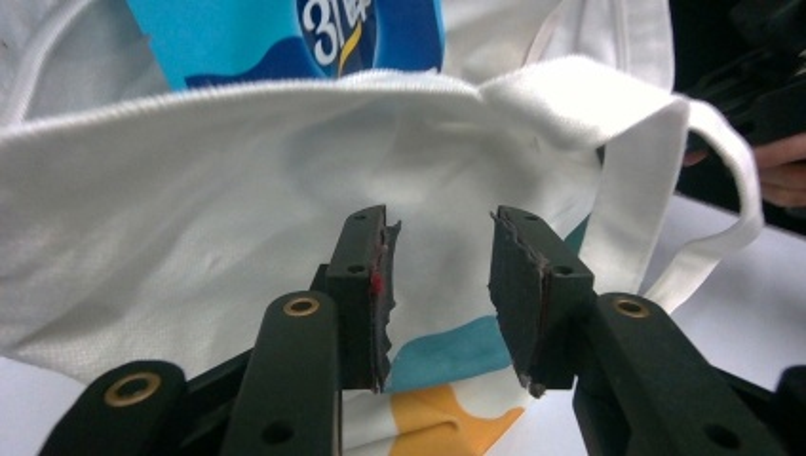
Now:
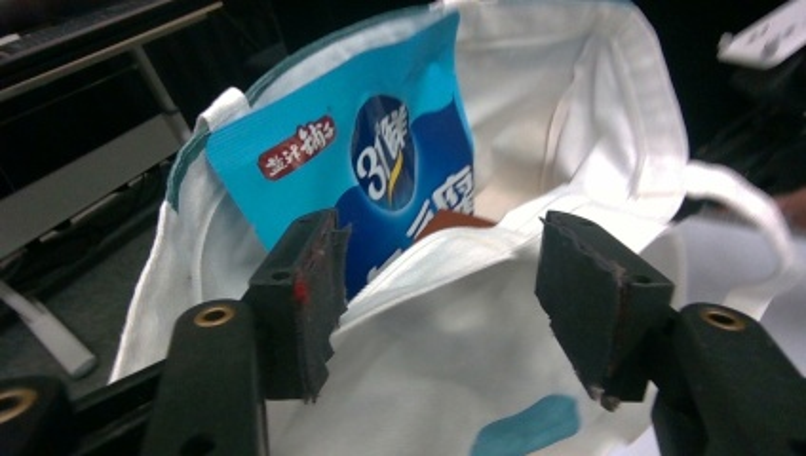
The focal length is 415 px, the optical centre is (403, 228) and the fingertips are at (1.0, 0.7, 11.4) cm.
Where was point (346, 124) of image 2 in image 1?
out of view
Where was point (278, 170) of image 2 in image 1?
out of view
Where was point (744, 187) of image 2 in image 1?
[725, 125]
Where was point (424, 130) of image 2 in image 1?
[392, 9]
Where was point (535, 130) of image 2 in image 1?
[512, 52]
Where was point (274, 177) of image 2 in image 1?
out of view
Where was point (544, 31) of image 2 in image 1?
out of view
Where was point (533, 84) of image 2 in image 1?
[519, 1]
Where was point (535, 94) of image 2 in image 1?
[518, 9]
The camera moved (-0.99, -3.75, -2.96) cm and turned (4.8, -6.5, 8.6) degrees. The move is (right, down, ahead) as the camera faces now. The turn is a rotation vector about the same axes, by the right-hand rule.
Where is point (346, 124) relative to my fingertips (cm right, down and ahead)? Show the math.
Match in image 1: out of view, so can't triangulate
Depth: about 20.6 cm
Right of the camera = (x - centre x) * depth / focal length = (346 - 403) * 20.6 / 415 = -2.8 cm
Down from the camera = (y - centre y) * depth / focal length = (124 - 228) * 20.6 / 415 = -5.2 cm
Offset = (right, down, depth) - fingertips = (-2.8, -5.2, 20.6) - (1.0, 0.7, 11.4) = (-3.8, -5.9, 9.2) cm
Between the fingers? no
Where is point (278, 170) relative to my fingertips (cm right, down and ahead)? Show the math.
Match in image 1: out of view, so can't triangulate
Depth: about 17.4 cm
Right of the camera = (x - centre x) * depth / focal length = (278 - 403) * 17.4 / 415 = -5.2 cm
Down from the camera = (y - centre y) * depth / focal length = (170 - 228) * 17.4 / 415 = -2.4 cm
Offset = (right, down, depth) - fingertips = (-5.2, -2.4, 17.4) - (1.0, 0.7, 11.4) = (-6.2, -3.1, 6.0) cm
Between the fingers? no
